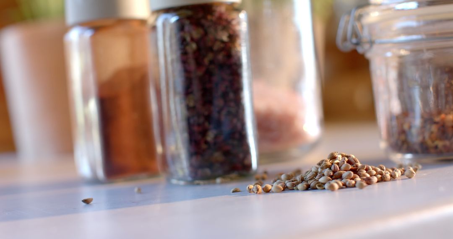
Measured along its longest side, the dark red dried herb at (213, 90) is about 8.3 centimetres.
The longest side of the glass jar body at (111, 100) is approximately 8.6 centimetres.
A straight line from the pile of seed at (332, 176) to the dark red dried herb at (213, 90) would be 7.4 centimetres long.
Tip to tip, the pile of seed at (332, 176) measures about 8.4 centimetres.
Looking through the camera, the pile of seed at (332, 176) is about 36.8 centimetres away.
